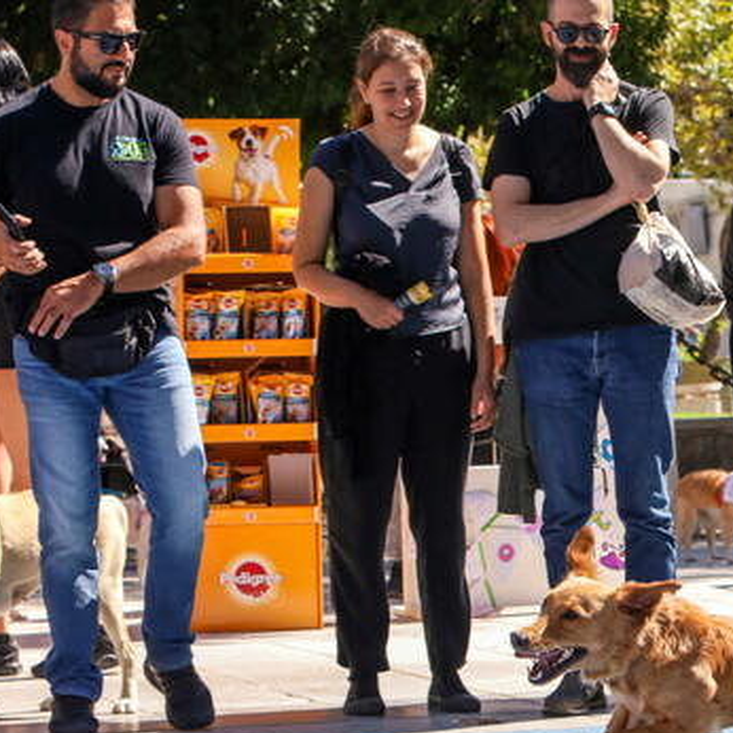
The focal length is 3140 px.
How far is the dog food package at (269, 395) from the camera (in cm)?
1453.0
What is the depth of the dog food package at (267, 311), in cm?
1449.2
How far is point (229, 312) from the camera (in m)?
14.415
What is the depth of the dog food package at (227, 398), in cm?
1450.5
